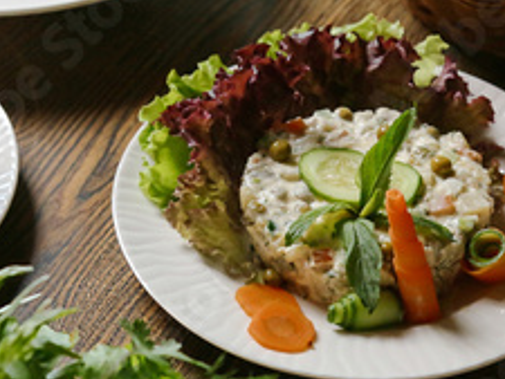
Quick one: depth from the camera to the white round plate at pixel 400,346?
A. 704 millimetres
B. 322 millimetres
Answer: A. 704 millimetres
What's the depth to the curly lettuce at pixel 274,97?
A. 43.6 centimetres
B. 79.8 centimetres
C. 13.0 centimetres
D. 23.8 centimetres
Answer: B. 79.8 centimetres
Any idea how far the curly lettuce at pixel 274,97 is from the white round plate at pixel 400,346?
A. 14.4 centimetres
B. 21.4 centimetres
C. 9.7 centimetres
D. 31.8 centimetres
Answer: A. 14.4 centimetres
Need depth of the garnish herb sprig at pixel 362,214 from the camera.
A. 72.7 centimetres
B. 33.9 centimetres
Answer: A. 72.7 centimetres
